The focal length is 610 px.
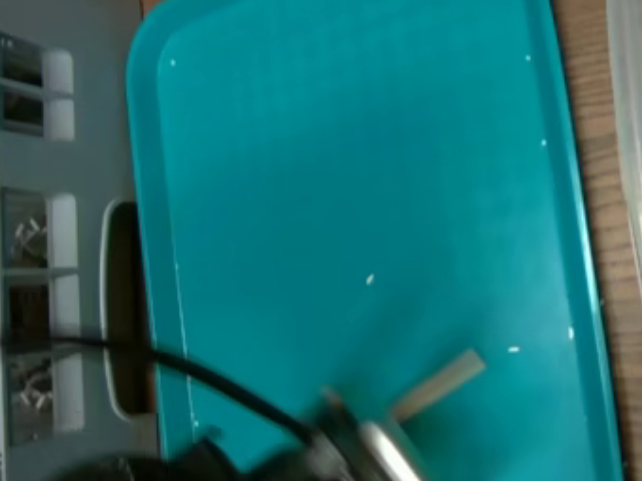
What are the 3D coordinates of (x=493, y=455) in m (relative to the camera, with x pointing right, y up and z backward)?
(0.090, -0.113, -0.307)

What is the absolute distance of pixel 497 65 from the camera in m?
0.317

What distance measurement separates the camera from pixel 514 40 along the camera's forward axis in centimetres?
31.2

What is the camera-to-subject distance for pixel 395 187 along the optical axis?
13.83 inches

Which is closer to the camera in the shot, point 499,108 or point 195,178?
point 499,108

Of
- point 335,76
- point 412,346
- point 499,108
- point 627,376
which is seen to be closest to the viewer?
point 627,376

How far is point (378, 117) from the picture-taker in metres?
0.361

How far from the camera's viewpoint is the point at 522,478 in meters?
0.297

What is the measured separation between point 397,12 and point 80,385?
0.309 meters

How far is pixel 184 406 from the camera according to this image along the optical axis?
1.444 ft

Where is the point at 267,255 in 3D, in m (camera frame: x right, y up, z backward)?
(-0.032, -0.010, -0.405)

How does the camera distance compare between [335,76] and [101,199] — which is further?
[101,199]

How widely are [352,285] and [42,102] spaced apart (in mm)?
237

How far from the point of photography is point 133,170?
1.544 ft

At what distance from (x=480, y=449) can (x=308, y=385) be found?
4.57 inches

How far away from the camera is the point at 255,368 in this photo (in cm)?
40.7

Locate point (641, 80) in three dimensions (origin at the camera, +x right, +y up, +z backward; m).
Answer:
(0.149, 0.076, -0.268)

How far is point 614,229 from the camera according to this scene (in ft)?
0.917

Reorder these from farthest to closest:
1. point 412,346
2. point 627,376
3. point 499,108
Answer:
point 412,346 > point 499,108 > point 627,376

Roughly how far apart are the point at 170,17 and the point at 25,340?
0.236 metres

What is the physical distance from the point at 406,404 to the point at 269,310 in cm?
11.5

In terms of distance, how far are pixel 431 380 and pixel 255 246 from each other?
15.1 cm

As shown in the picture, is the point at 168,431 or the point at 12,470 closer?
the point at 12,470
